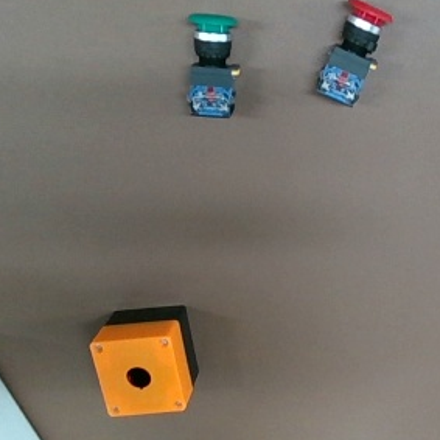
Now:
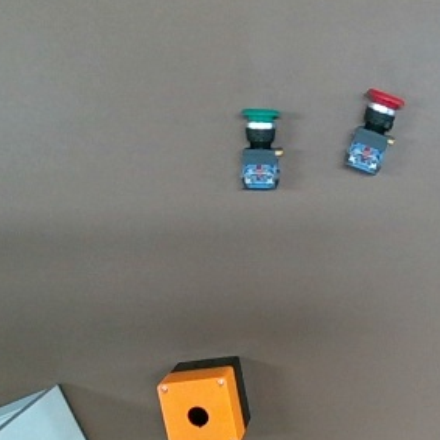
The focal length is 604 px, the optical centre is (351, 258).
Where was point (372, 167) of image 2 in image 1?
[349, 96]
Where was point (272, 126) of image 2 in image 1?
[228, 38]
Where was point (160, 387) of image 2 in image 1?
[94, 345]
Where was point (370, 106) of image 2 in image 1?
[350, 20]
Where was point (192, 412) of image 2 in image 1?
[131, 373]
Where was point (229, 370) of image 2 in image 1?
[174, 326]
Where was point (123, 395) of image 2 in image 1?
[51, 345]
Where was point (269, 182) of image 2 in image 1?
[223, 109]
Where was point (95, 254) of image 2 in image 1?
[8, 184]
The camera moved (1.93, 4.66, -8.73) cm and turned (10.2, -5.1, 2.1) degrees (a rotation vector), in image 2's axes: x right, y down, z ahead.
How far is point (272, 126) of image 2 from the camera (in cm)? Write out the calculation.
Match in image 1: (228, 38)
Lens distortion: small
With the camera's turn undone = (228, 38) rotated by (-10.2, 5.1, -2.1) degrees = (282, 159)
Shift in y = 159 - 126 = 33 px
Pixels from centre = 159 - 258 = -99 px
Depth = (focal length × move down - pixels from centre × move ahead) / shift = (604 × 4.66 - (-99) × (-8.73)) / 33 = (2814.64 - 864.27) / 33 = 1950.37 / 33 = 59.1 cm
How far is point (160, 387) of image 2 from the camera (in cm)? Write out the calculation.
Match in image 1: (94, 345)
Lens distortion: small
With the camera's turn undone = (94, 345) rotated by (-10.2, 5.1, -2.1) degrees = (151, 463)
Shift in y = 463 - 387 = 76 px
Pixels from centre = 463 - 258 = 205 px
Depth = (focal length × move down - pixels from centre × move ahead) / shift = (604 × 4.66 - 205 × (-8.73)) / 76 = (2814.64 - (-1789.65)) / 76 = 4604.29 / 76 = 60.6 cm
